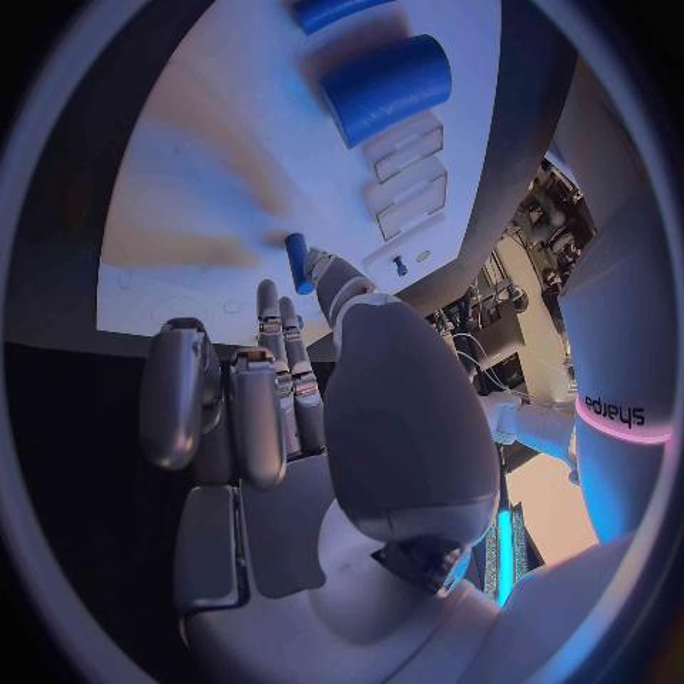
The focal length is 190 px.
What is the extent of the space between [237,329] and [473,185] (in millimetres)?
337

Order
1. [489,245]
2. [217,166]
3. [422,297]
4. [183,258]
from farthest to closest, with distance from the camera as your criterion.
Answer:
[422,297] > [489,245] > [183,258] > [217,166]

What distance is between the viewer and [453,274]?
0.406m

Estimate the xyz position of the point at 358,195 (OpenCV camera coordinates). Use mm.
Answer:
(18, -96, 140)

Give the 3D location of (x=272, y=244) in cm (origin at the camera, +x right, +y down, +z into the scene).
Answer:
(-5.5, -6.7, 15.3)

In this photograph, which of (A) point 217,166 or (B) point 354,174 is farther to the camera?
(B) point 354,174

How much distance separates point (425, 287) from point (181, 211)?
1.442ft

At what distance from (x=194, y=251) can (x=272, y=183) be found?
0.076 metres

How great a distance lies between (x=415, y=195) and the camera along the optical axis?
13.3 cm

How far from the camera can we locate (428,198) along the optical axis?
0.137m

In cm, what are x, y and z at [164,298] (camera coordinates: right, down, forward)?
(-16.6, -3.3, 14.0)

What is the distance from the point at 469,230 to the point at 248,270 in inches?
12.59

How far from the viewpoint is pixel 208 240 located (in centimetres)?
11.9

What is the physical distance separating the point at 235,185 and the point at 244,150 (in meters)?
0.021

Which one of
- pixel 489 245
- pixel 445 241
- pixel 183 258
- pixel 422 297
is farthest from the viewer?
pixel 422 297

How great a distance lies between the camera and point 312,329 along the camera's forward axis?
368 mm

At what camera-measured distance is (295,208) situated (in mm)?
132

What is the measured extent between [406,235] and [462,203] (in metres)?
0.082

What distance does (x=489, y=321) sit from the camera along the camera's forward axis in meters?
1.254

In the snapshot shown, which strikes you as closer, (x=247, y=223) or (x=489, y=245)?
(x=247, y=223)

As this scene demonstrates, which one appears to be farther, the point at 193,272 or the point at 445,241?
the point at 445,241

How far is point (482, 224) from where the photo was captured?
0.790 feet

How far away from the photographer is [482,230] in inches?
10.15
